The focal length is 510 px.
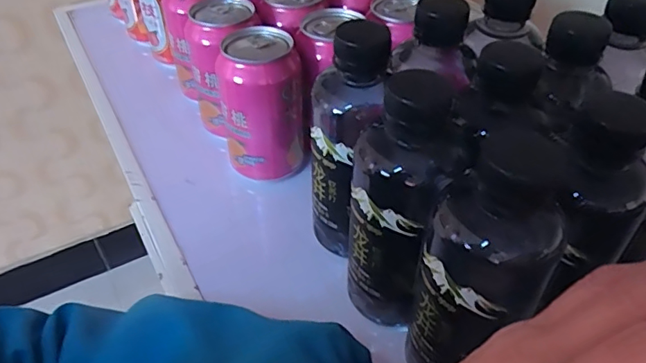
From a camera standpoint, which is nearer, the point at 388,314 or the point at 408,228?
the point at 408,228

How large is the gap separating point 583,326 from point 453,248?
0.241 ft

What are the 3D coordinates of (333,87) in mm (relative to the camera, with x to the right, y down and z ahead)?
(6, -55, 301)

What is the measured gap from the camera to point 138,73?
0.67 meters

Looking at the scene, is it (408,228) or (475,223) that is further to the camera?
(408,228)

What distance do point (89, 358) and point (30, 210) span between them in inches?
41.17

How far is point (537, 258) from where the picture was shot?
0.707ft

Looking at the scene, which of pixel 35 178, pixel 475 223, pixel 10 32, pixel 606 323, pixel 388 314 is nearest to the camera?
pixel 606 323

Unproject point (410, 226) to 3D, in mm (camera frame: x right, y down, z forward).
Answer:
(45, 23, 265)

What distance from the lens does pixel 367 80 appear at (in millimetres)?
290

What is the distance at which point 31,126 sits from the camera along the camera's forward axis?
3.400ft

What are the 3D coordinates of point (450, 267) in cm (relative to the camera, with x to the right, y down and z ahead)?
(5.8, 3.9, 23.3)

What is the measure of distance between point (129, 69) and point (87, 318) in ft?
1.50

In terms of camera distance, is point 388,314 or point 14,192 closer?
point 388,314

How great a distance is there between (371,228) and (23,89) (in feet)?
3.08

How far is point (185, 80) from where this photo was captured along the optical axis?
1.599 ft

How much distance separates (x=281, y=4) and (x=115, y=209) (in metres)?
0.94

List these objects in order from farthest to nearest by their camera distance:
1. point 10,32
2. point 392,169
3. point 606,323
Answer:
1. point 10,32
2. point 392,169
3. point 606,323

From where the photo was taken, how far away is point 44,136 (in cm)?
105.8

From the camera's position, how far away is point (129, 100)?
70.6cm

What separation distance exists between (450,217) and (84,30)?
59.8 cm

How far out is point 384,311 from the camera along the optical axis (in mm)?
328

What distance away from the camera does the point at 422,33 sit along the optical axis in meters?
0.31
